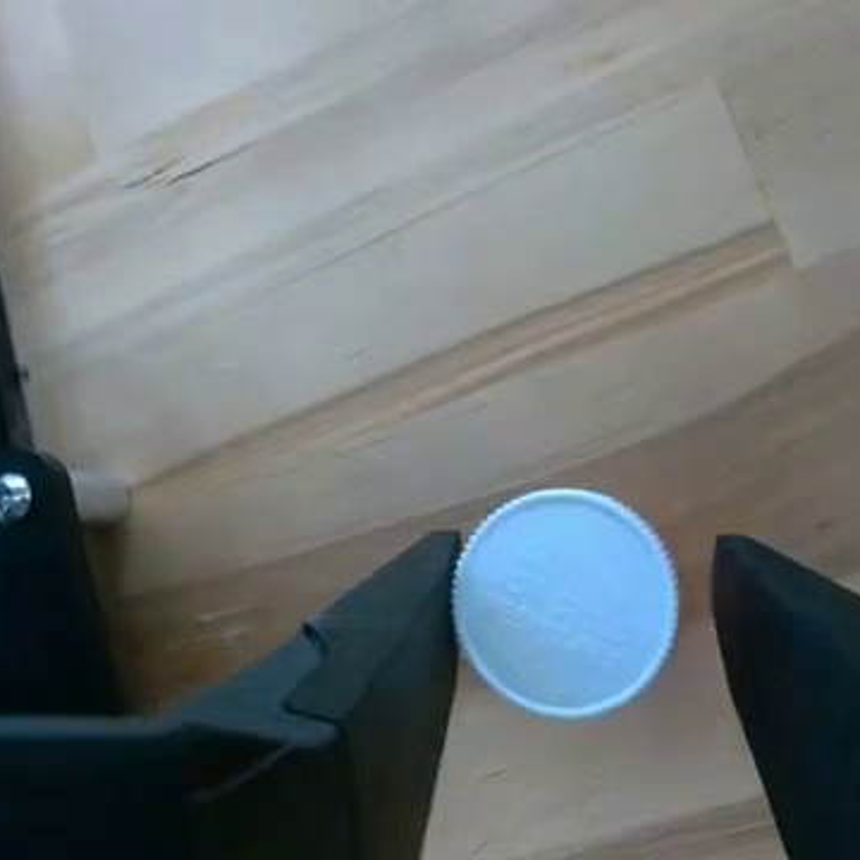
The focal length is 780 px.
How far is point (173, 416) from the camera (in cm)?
17.4
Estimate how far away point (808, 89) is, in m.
0.15
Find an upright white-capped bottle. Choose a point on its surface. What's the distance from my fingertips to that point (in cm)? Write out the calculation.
Where the fingertips would meet: pixel (602, 572), depth ≈ 11.0 cm
Upright white-capped bottle: pixel (564, 605), depth ≈ 9.4 cm
Forward = object depth − fingertip depth = 9.4 − 11.0 = -1.6 cm
Right of the fingertips ≈ -0.6 cm
Down from the fingertips ≈ 0.1 cm
Total distance = √(forward² + right² + down²) = √((-1.6)² + (-0.6)² + 0.1²) = 1.7 cm
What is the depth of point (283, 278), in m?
0.17
